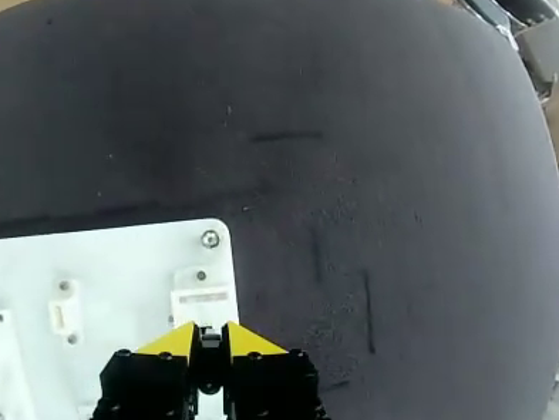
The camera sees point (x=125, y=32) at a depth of 6.7 inches.
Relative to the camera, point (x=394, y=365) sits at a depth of 7.1 inches.
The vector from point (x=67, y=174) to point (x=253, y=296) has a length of 5.3 inches.
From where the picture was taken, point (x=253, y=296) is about 6.5 inches away.
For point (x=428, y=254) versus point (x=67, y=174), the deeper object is point (x=428, y=254).
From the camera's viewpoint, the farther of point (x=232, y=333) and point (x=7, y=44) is point (x=7, y=44).
